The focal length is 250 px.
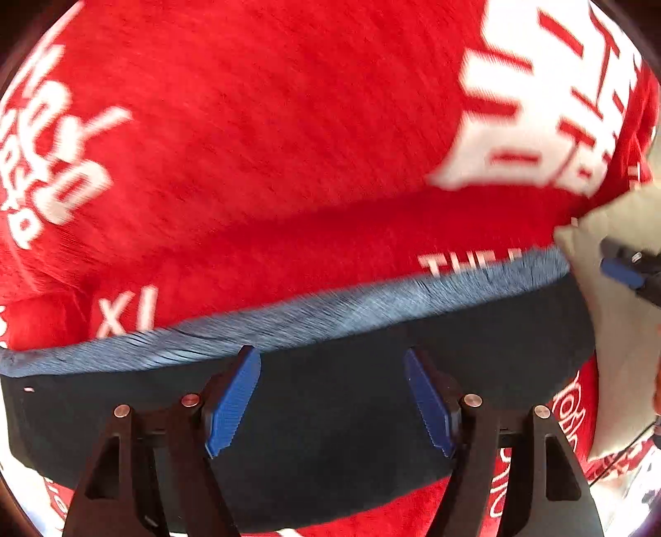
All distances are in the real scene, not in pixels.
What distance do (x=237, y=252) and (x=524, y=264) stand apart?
28.8 cm

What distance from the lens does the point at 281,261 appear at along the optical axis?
0.203 meters

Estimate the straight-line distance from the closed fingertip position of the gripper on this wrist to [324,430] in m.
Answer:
0.080

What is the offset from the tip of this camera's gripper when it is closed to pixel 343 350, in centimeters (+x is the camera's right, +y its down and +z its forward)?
(0.9, 1.7, 5.3)

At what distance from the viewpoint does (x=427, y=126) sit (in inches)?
4.71

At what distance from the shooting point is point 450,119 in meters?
0.115

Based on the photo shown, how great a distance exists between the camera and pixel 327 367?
179 millimetres

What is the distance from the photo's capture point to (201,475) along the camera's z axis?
4.6 centimetres

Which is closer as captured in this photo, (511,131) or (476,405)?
(476,405)

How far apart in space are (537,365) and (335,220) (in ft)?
0.793

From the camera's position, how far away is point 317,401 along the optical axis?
0.170 meters

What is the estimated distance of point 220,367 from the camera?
0.179 m

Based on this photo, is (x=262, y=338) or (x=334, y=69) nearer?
(x=334, y=69)

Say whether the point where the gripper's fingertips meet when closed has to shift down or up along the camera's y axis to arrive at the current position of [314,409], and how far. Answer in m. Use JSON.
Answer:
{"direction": "down", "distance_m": 0.059}

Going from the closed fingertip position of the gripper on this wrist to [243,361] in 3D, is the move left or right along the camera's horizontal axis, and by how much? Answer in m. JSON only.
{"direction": "left", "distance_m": 0.037}

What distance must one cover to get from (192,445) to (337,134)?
148mm

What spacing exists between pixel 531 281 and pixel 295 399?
26.1 centimetres

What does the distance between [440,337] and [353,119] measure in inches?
6.60

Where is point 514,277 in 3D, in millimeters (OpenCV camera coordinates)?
(189, -2, 213)

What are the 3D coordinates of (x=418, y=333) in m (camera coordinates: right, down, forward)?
(0.069, 0.042, 0.189)

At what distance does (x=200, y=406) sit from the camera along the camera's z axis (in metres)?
0.074

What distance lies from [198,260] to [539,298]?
339mm

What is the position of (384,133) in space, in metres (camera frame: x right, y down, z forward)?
(0.030, -0.081, 0.122)

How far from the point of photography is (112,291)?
0.187 m

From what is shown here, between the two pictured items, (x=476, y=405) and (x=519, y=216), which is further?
(x=519, y=216)

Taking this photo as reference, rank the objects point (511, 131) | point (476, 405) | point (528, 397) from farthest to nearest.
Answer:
point (528, 397)
point (511, 131)
point (476, 405)

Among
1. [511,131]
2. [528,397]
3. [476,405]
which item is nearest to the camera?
[476,405]
